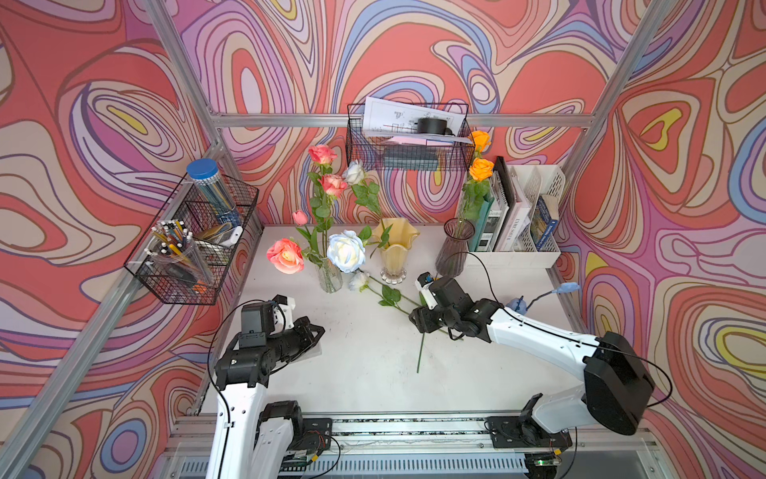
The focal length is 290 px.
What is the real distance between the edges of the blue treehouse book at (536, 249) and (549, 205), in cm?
16.1
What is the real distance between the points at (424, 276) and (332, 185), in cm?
34.9
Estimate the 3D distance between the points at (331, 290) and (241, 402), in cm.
56.8
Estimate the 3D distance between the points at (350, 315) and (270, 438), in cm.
43.5
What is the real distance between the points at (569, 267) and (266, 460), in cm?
109.6
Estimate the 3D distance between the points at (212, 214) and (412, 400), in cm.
74.0
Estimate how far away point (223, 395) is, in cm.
46.3
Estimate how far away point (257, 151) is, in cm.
101.2
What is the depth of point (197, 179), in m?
0.709
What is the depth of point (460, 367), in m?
0.868
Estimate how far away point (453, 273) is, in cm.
102.7
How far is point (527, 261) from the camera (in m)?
1.066
